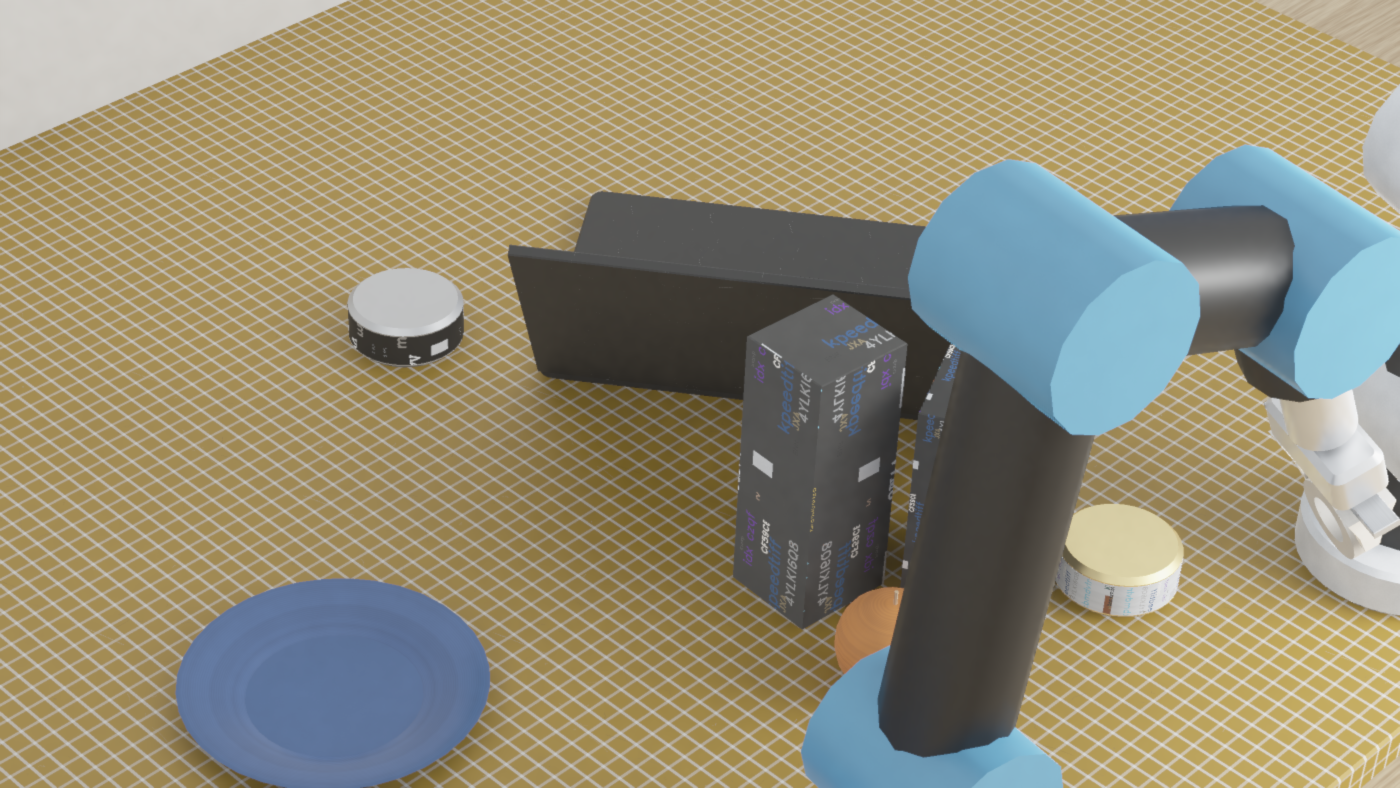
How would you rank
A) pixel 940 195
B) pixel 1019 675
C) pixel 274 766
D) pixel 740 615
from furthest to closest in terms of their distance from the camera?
pixel 940 195 > pixel 740 615 > pixel 274 766 > pixel 1019 675

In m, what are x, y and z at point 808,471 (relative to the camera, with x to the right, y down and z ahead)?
(0.069, 0.049, 1.904)

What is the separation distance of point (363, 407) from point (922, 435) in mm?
464

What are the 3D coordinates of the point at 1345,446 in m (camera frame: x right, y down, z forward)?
(0.384, 0.031, 1.785)

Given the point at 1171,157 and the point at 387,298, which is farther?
the point at 1171,157

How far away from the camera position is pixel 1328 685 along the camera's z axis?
1957mm

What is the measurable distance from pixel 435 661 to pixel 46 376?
1.406ft

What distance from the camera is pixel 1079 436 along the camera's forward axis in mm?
1572

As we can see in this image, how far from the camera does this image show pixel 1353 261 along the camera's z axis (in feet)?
5.315

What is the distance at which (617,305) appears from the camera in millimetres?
2042

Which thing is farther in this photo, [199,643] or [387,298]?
[387,298]

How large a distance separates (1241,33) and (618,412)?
785 mm

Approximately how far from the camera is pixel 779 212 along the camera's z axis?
7.731 ft

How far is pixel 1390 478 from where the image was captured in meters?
1.987

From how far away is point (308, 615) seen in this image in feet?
6.424

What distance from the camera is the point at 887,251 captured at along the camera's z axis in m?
2.319

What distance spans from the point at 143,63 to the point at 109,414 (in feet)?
1.466
